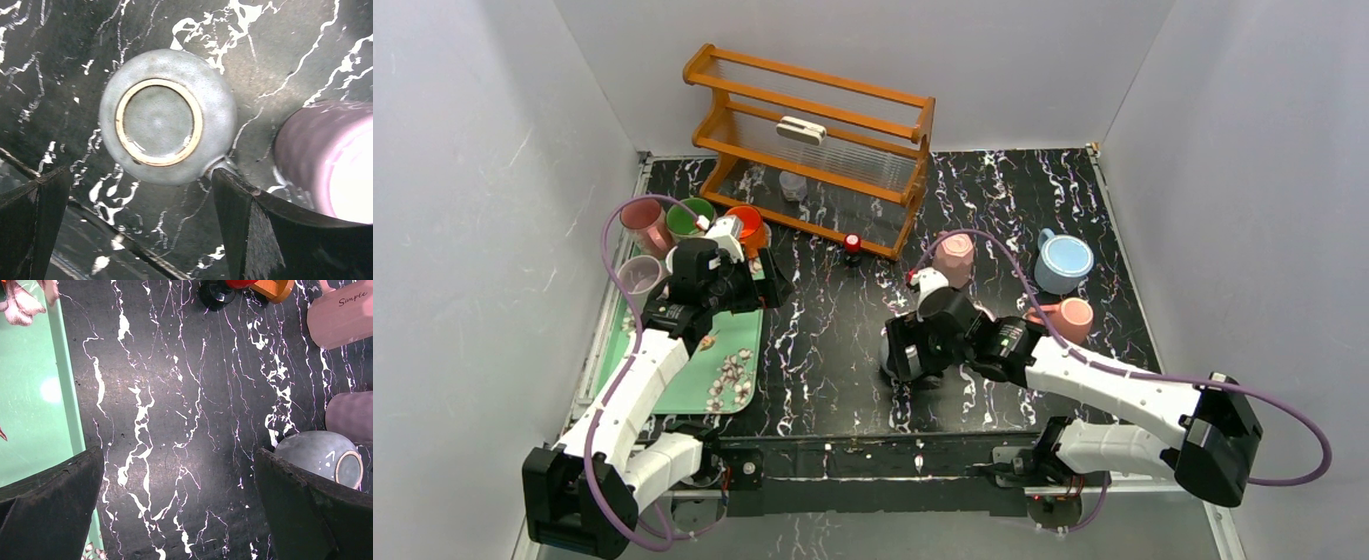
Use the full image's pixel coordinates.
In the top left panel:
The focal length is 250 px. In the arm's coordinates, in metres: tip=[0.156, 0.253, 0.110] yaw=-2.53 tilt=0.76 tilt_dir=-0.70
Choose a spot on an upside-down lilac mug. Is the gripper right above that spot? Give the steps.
Upside-down lilac mug: at (336, 157)
Where the gripper would land: (144, 167)
Offset right in the image ≈ 0.107 m
Offset up in the image ≈ 0.010 m
Image right, in the arm's axes = (cos(yaw), sin(yaw)) = (cos(-2.53), sin(-2.53)) = (-0.819, -0.574)
Image up, in the arm's axes = (-sin(yaw), cos(yaw)) = (0.574, -0.819)
Move = offset right · image right + offset up · image up = 0.107 · (-0.819, -0.574) + 0.010 · (0.574, -0.819) = (-0.082, -0.070) m
Target = tip + move = (0.156, 0.253) + (-0.082, -0.070) = (0.074, 0.183) m
Distance to move = √((-0.082)² + (-0.070)²) = 0.108 m
Lined up (within 0.02 m)? 0.108 ≥ 0.02, so no
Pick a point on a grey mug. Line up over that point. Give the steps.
Grey mug: at (167, 116)
Where the gripper would land: (144, 167)
Offset right in the image ≈ 0.014 m
Offset up in the image ≈ 0.033 m
Image right, in the arm's axes = (cos(yaw), sin(yaw)) = (cos(-2.53), sin(-2.53)) = (-0.819, -0.574)
Image up, in the arm's axes = (-sin(yaw), cos(yaw)) = (0.574, -0.819)
Move = offset right · image right + offset up · image up = 0.014 · (-0.819, -0.574) + 0.033 · (0.574, -0.819) = (0.007, -0.035) m
Target = tip + move = (0.156, 0.253) + (0.007, -0.035) = (0.163, 0.218) m
Distance to move = √(0.007² + (-0.035)²) = 0.036 m
Lined up before the move (within 0.02 m)? 0.036 ≥ 0.02, so no
